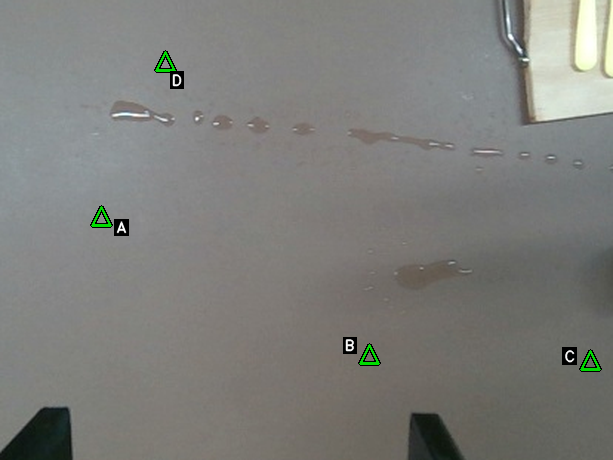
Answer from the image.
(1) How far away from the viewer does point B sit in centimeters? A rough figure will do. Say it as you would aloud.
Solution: Sixty-three centimetres.
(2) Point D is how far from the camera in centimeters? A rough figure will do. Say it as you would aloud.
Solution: Fifty-seven centimetres.
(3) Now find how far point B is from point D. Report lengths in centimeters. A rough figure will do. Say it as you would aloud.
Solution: Thirty-eight centimetres.
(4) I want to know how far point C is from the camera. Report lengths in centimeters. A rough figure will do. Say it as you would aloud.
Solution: Sixty-five centimetres.
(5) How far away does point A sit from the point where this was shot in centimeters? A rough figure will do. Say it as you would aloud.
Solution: Fifty-nine centimetres.
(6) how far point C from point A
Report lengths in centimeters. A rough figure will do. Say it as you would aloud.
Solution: Fifty-five centimetres.
